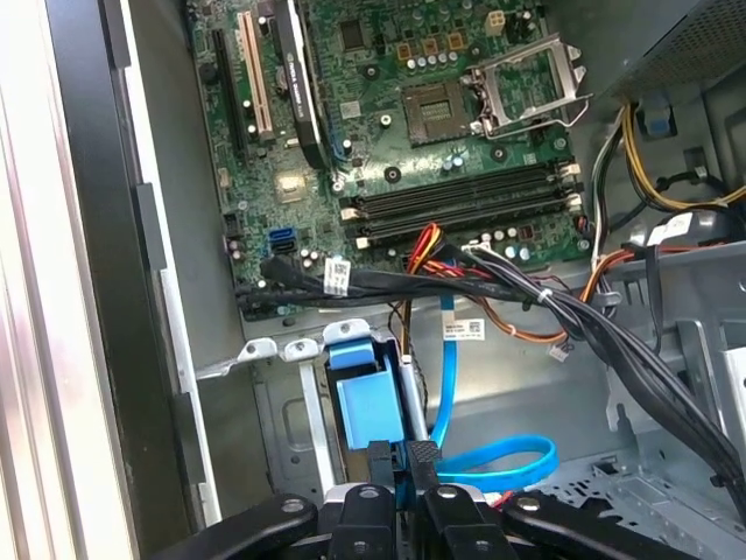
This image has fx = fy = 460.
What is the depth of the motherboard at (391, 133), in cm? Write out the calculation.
Actual span ≈ 24.3 cm
Edges: (212, 146), (570, 122)
Span in pixels = √((570 − 212)² + (146 − 122)²) = 359 px
Distance from the camera = focal length × actual span ÷ span in pixels = 460 × 24.3 ÷ 359 = 31.1 cm
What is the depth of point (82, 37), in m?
0.162
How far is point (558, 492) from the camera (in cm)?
30.3
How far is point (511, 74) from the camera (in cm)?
32.0
